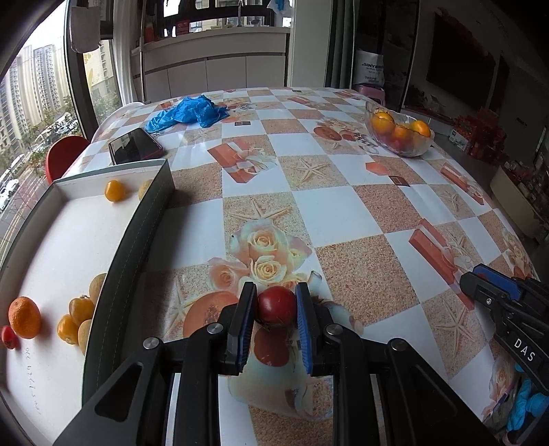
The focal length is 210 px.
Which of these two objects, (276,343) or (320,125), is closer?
(276,343)

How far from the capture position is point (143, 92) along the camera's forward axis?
0.991m

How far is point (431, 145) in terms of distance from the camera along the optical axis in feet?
1.014

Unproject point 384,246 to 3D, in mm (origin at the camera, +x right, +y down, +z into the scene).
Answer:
(88, 9, 157)

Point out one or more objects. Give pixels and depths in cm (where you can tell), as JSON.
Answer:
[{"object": "red fruit", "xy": [276, 306], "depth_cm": 10.6}, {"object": "red chair", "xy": [65, 159]}, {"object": "black phone", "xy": [134, 146], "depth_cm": 25.2}, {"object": "white tray", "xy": [137, 236], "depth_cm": 12.6}, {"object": "crumpled blue glove", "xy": [187, 112], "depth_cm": 30.2}]

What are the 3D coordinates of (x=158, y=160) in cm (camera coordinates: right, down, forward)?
(-11.2, -7.0, 16.7)

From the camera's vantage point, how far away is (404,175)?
0.233 meters

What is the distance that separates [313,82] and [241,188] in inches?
60.01

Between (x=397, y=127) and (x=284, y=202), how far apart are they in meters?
0.204

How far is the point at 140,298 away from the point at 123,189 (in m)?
0.132

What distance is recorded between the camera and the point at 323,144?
0.266 m

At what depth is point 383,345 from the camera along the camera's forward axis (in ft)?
0.231

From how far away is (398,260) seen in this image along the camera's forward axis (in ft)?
0.484

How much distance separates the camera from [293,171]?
0.217m

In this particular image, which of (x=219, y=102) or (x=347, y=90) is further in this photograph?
(x=347, y=90)

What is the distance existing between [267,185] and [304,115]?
23.7 cm

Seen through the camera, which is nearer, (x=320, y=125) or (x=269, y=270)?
(x=269, y=270)

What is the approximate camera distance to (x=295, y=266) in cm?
14.3
